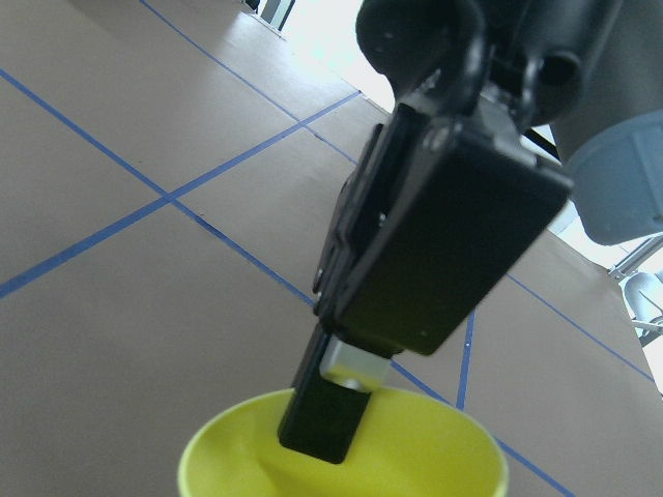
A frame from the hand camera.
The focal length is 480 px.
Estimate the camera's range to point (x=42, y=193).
Approximately 44.2 centimeters.
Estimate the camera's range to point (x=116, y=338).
Approximately 37.9 centimeters.
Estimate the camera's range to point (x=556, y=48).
Approximately 13.1 centimeters.
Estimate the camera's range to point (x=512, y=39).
Approximately 12.9 centimeters.
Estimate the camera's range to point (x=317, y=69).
Approximately 113.2 centimeters.
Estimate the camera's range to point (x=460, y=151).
Approximately 10.2 centimeters.
